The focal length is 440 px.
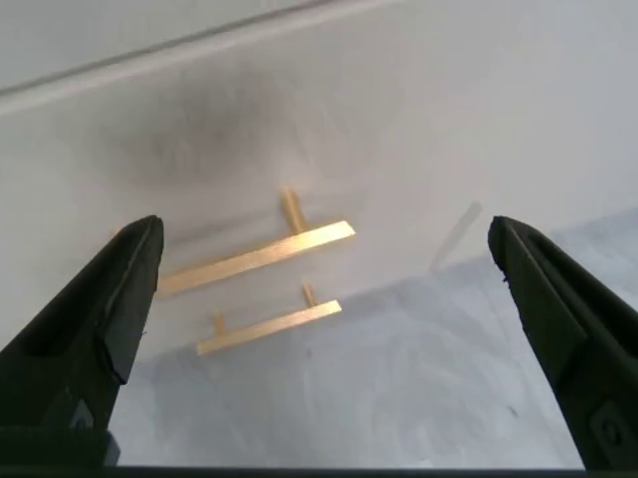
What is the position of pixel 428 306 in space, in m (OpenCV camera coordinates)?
(0.167, 0.103, 0.673)

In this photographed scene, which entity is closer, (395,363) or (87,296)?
(87,296)

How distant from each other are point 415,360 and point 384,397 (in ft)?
0.24

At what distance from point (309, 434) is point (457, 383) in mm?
235

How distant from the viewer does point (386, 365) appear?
0.66 metres

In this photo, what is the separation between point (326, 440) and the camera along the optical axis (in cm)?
64.0

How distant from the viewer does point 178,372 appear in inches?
25.67

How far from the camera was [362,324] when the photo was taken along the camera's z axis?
66.6 centimetres

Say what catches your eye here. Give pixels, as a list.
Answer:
- gold drawer handles (259, 252)

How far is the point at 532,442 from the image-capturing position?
0.65m

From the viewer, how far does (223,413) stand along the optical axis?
0.64 m

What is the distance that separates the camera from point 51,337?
0.08 m

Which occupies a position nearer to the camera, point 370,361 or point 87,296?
point 87,296

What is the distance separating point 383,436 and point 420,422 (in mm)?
59

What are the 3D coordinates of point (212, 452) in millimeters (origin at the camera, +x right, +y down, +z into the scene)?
(-157, 314, 629)

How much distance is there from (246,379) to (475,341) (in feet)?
1.15

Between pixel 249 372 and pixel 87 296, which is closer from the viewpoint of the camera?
pixel 87 296

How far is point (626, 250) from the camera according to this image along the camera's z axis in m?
0.69
